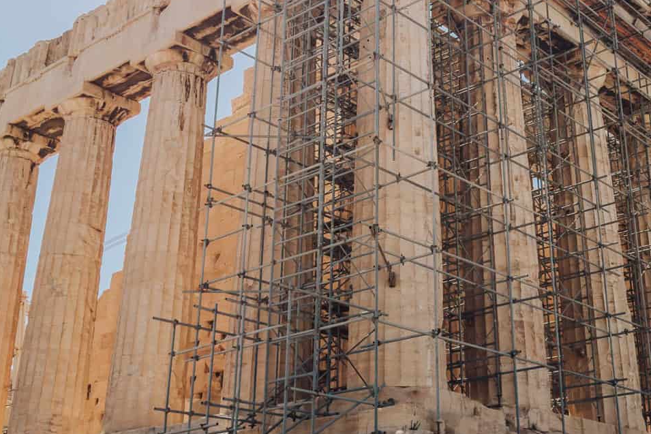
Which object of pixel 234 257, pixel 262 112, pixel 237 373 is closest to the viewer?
pixel 237 373

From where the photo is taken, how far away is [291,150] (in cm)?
1831

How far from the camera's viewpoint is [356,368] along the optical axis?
14941mm

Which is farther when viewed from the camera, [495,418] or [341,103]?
[341,103]

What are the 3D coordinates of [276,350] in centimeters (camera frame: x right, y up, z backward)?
(-76, -211, -1600)

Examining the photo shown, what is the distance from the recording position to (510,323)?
16369 mm

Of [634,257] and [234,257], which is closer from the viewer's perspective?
[634,257]

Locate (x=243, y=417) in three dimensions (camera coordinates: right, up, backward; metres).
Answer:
(-1.31, -3.27, -16.66)

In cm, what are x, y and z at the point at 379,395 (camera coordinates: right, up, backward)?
(77, -250, -1402)

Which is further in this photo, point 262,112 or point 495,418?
point 262,112

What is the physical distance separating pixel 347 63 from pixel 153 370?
6.79 m

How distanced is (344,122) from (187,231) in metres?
4.00

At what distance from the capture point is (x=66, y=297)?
21.7m

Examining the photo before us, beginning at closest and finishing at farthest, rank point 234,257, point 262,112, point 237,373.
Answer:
point 237,373 < point 262,112 < point 234,257

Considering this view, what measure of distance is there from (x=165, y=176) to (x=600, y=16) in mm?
10541

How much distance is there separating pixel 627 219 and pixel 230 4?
35.9ft

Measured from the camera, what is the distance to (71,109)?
23.8 m

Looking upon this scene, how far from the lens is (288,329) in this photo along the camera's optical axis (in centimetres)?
1491

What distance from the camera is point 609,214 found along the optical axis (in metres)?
20.8

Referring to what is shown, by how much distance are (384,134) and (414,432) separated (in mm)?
5079

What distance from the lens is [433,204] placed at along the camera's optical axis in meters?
15.7

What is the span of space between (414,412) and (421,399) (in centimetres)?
60

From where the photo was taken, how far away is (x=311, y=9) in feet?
55.5
